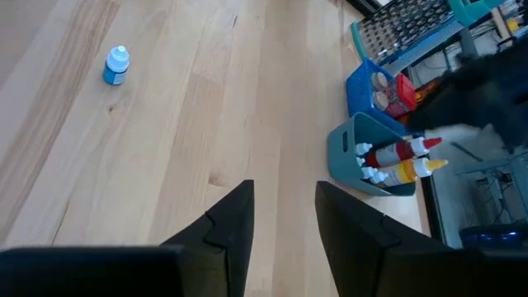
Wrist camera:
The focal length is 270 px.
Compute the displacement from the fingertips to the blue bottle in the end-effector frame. left by 144 mm / up by 39 mm / forward by 156 mm
